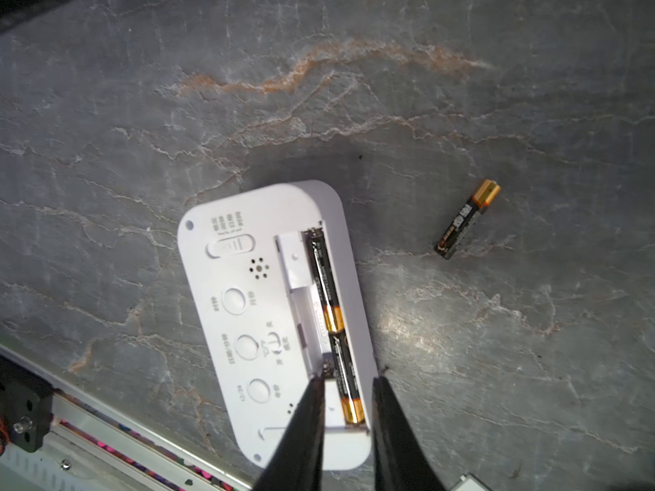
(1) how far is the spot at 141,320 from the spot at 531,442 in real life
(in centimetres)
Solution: Approx. 27.5 cm
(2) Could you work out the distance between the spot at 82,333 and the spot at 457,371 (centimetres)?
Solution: Approx. 28.6 cm
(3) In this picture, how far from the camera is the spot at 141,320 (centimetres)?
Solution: Approx. 22.0 cm
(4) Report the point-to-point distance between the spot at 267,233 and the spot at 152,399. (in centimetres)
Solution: Approx. 19.7 cm
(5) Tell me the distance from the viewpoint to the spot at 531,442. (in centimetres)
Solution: Approx. 16.0 cm
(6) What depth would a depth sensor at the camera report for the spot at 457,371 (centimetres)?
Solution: Approx. 16.3 cm
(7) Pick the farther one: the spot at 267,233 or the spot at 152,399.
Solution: The spot at 152,399
